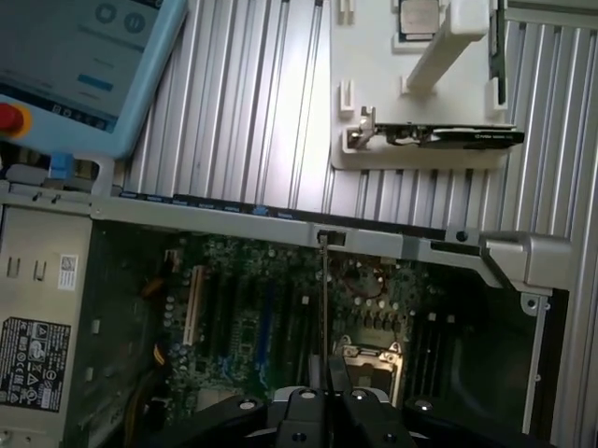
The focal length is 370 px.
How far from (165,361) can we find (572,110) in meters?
0.532

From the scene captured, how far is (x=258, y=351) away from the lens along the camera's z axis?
40.8 cm

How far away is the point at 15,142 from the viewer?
39.9cm

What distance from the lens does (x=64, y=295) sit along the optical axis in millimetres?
265

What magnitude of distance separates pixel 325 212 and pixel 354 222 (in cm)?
3.6

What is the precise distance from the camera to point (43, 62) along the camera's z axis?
408 mm

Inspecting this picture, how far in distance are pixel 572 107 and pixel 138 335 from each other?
21.52 inches

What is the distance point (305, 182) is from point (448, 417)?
351 mm

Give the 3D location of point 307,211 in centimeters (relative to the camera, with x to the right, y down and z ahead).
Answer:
(1.1, -1.9, 42.1)

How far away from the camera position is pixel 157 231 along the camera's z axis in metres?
0.382

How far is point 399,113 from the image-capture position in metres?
0.418

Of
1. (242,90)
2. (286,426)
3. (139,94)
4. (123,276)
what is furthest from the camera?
(242,90)

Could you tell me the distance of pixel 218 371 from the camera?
41.0 cm

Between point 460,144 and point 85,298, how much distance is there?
0.356 meters

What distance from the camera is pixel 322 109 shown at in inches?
16.94

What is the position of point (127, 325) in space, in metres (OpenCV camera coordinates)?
(-0.162, 0.092, 0.346)

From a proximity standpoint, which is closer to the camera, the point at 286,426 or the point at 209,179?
the point at 286,426

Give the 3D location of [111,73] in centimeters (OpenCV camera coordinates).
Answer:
(-20.8, -17.3, 40.5)

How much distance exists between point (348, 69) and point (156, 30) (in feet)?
0.719

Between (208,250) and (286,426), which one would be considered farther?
(208,250)

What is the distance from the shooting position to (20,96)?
1.325 ft

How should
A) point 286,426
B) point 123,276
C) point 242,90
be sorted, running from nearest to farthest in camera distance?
point 286,426, point 123,276, point 242,90
